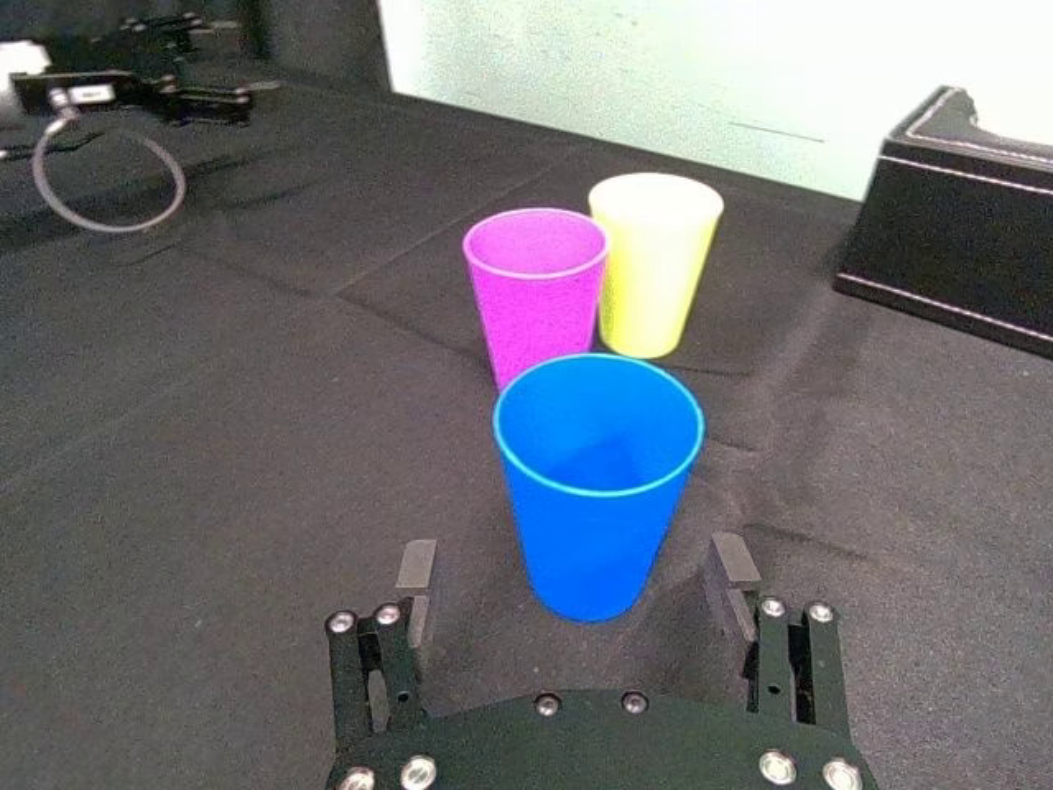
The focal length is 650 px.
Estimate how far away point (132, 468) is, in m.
0.29
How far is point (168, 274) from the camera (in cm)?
42.9
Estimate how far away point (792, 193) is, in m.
0.52
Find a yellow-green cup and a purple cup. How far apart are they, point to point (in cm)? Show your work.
Yellow-green cup: at (655, 260), depth ≈ 30.5 cm
Purple cup: at (537, 293), depth ≈ 26.6 cm
Offset across the image ≈ 6.0 cm
Depth offset = 30.5 - 26.6 = 3.9 cm
Distance = √(offset across the image² + depth offset²) = √(6.0² + 3.9²) = 7.2 cm
